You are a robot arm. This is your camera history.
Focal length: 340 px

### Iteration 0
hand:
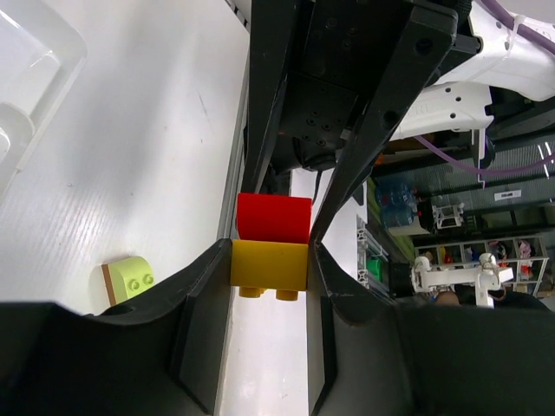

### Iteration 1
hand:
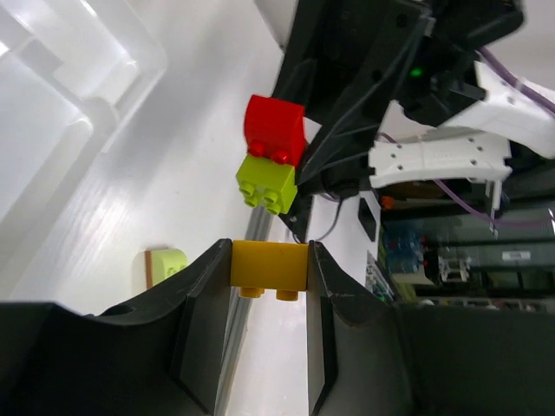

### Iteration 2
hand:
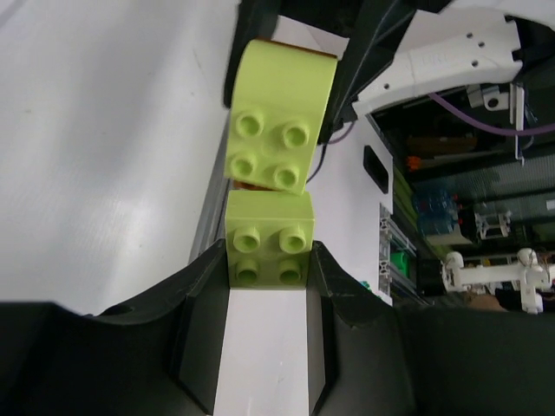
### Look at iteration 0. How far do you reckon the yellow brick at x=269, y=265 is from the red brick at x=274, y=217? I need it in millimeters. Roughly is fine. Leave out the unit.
20

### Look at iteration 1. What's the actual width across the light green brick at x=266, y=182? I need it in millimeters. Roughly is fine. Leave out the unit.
41

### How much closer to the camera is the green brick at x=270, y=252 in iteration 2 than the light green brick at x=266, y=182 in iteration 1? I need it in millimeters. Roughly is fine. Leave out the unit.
78

